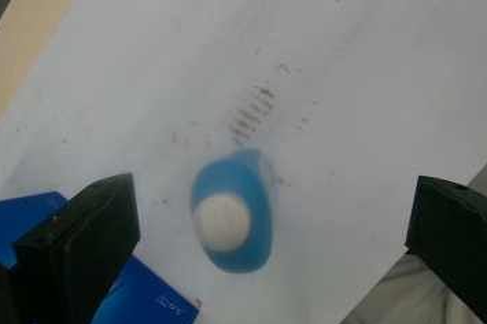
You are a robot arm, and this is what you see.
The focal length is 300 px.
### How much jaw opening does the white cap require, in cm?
3.2

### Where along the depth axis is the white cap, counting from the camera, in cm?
16.2

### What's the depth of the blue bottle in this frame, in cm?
17.3

